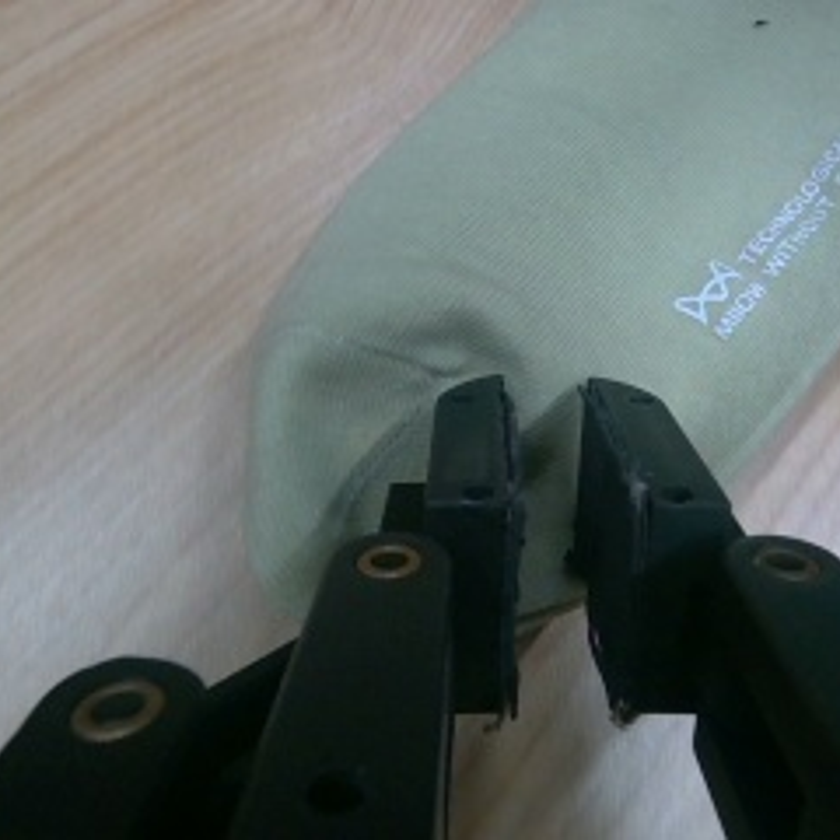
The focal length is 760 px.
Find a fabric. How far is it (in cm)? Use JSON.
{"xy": [638, 215], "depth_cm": 11.0}
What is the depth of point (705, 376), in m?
0.103
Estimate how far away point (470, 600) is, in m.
0.075
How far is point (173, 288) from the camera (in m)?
0.118
